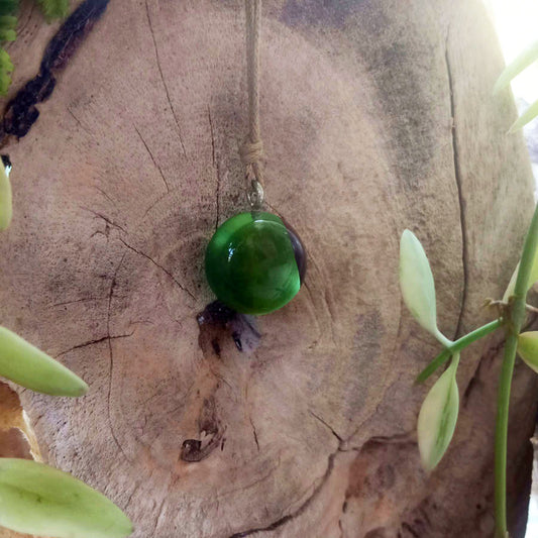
1. length the green leaf at (x=438, y=417) please
Round it.
1 in
2. Does the round green bead measure wider than 1.6 in across?
no
3. Give me the range from the camera to the green leaf at (x=438, y=417). Round it.
7 in
